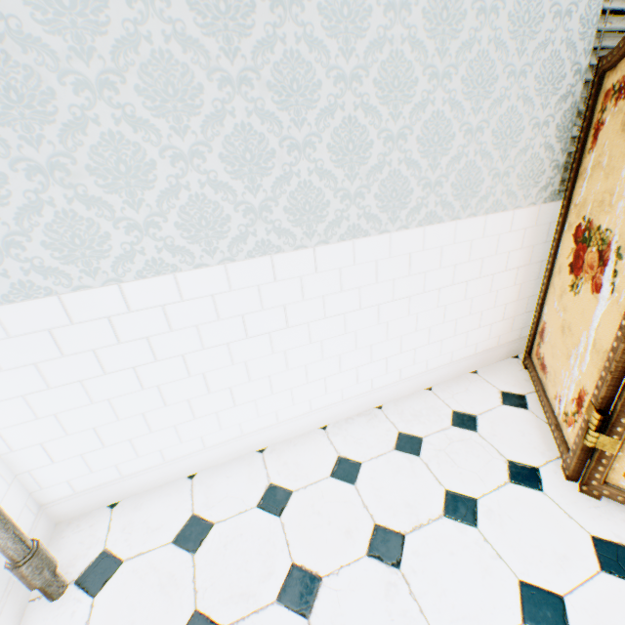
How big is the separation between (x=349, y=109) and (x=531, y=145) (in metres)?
1.15

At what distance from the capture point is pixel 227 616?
123 centimetres

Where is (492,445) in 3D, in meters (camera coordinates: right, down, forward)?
(1.03, 0.76, 1.79)

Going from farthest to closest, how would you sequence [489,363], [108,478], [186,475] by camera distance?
[489,363] → [186,475] → [108,478]

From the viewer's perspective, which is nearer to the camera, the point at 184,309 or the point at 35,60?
the point at 35,60

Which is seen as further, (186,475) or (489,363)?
(489,363)

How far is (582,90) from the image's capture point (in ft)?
5.83

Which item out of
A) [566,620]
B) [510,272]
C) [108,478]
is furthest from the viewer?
[510,272]

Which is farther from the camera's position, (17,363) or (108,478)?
(108,478)

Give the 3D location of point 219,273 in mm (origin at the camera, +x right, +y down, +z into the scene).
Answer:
(-426, -176, 1426)

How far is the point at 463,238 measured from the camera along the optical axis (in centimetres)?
185

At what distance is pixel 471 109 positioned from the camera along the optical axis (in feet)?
5.06

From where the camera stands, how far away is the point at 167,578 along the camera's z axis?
1.36 meters

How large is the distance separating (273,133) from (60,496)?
2.03m

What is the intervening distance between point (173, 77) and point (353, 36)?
72 cm

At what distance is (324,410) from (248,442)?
50cm

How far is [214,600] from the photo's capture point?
1.28 meters

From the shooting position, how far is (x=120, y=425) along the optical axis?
155 centimetres

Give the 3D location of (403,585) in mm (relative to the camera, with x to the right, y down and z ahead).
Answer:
(369, 1103, 1263)

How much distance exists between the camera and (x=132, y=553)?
4.82 feet

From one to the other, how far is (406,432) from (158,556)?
144 centimetres

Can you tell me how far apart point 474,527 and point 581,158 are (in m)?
1.98

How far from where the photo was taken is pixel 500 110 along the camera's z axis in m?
1.60
